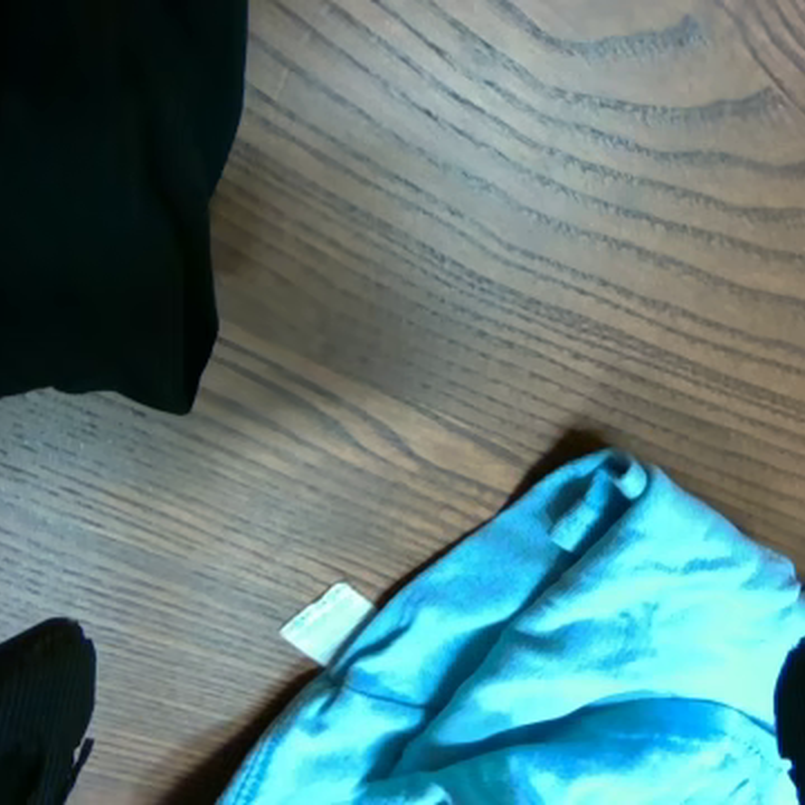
Scanning sideways across the image, starting from which edge, left or right, would the dark cloth at (88, 86) turn up sooner?
[1] left [2] right
Answer: 1
Is the blue cloth at (555, 678)'s pixel x-coordinate greater than half the image width?
[1] yes [2] no
Answer: 1
